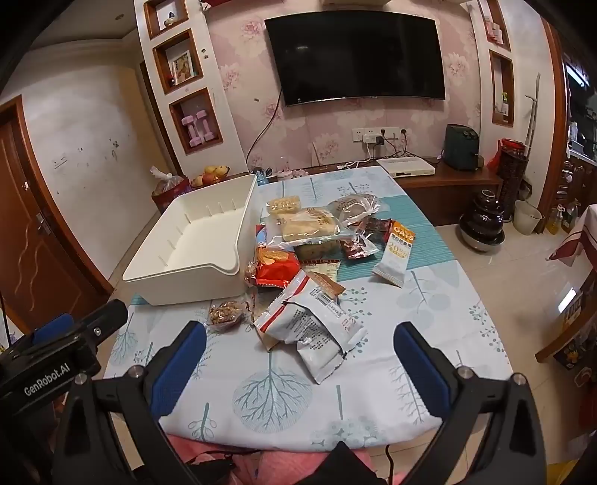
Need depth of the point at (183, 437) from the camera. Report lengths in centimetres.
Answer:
That's 19.7 cm.
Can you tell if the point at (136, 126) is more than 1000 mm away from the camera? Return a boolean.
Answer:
True
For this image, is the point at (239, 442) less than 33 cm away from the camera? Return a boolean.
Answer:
True
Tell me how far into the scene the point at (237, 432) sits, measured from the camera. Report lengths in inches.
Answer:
Estimated at 7.9 in.
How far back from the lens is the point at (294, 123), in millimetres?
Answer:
About 1275 mm from the camera.
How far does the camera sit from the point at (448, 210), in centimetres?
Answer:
That's 123.5 cm.
